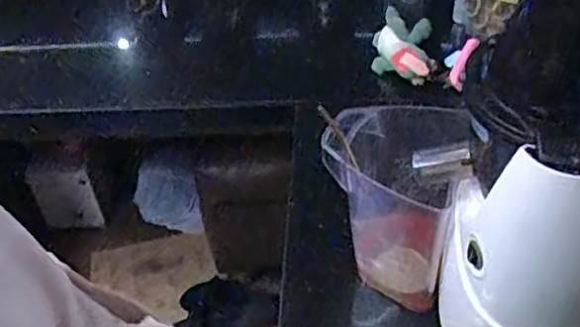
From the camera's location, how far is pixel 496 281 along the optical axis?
22.50 inches

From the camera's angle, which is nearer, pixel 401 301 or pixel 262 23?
pixel 401 301

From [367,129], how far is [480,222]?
6.31 inches

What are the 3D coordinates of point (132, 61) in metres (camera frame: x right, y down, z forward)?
(-0.331, -0.213, 1.382)

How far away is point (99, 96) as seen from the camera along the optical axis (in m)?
1.424

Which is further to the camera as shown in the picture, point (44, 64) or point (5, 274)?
point (44, 64)

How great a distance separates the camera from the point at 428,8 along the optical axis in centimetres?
110.5

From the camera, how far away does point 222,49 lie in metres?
1.309

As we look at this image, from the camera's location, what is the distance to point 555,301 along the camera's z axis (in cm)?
53.9

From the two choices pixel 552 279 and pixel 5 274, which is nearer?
pixel 5 274

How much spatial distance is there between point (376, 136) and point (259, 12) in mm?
679

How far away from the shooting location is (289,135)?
3.457 feet

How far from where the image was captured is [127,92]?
4.603ft

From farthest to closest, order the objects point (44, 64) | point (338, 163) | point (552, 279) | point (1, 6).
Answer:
point (44, 64) > point (1, 6) > point (338, 163) > point (552, 279)

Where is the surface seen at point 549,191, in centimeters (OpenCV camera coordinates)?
(18.5, 2.0, 46.9)

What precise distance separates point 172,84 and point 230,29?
18.0 cm

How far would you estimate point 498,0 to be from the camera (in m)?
0.929

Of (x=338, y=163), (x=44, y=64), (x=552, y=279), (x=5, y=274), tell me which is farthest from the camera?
(x=44, y=64)

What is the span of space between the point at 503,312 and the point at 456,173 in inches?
5.18

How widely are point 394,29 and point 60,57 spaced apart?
75.2 cm

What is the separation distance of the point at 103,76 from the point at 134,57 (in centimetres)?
8.3

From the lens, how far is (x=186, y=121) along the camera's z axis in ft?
4.227

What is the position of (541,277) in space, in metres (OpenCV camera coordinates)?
(0.205, 0.093, 0.536)
